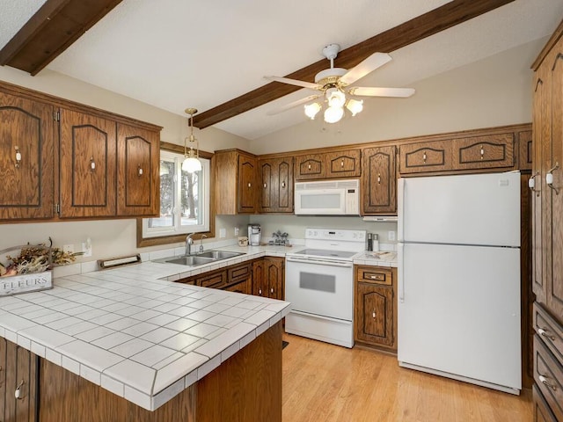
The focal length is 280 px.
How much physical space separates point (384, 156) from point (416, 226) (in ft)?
2.86

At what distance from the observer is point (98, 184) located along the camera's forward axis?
6.35ft

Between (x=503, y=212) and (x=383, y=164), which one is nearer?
(x=503, y=212)

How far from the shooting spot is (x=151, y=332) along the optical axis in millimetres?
1148

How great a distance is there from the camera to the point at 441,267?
7.69 feet

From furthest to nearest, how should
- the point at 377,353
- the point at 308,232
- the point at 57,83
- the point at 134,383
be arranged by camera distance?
1. the point at 308,232
2. the point at 377,353
3. the point at 57,83
4. the point at 134,383

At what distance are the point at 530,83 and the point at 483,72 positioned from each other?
41 cm

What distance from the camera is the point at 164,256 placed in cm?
285

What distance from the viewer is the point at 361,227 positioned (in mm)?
3387

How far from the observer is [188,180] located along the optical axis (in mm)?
3277

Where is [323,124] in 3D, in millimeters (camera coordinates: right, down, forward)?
(539, -1118, 3645)

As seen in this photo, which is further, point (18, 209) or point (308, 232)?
point (308, 232)

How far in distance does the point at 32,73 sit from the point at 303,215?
2.86 meters

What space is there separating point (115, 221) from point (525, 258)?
11.0ft

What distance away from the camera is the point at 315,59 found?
2447 millimetres

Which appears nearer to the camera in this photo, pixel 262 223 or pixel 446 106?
pixel 446 106

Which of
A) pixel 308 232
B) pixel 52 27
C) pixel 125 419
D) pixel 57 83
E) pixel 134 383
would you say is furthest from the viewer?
pixel 308 232

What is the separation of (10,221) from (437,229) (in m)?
2.90

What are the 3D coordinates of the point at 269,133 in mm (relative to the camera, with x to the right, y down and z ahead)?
(-168, -1100, 3988)

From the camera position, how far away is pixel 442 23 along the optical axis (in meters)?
2.08

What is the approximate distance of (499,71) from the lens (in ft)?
8.96

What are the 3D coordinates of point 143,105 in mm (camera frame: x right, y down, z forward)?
(-1275, -974, 2615)

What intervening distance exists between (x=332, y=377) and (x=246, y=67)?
2.74 metres
